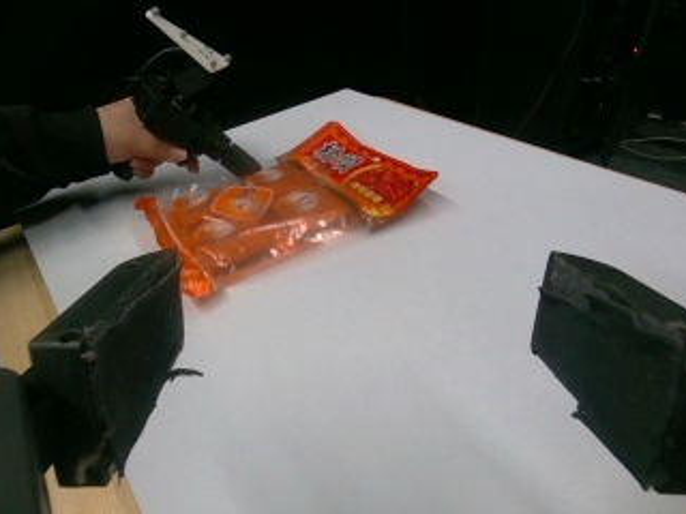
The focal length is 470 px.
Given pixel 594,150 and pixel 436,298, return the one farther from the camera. Pixel 594,150
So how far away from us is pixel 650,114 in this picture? About 2035 millimeters
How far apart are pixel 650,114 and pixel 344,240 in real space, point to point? About 2152 millimeters
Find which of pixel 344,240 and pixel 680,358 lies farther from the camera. Pixel 344,240
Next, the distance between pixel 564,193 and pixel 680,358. About 430 millimeters
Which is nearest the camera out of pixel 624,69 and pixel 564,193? Pixel 564,193
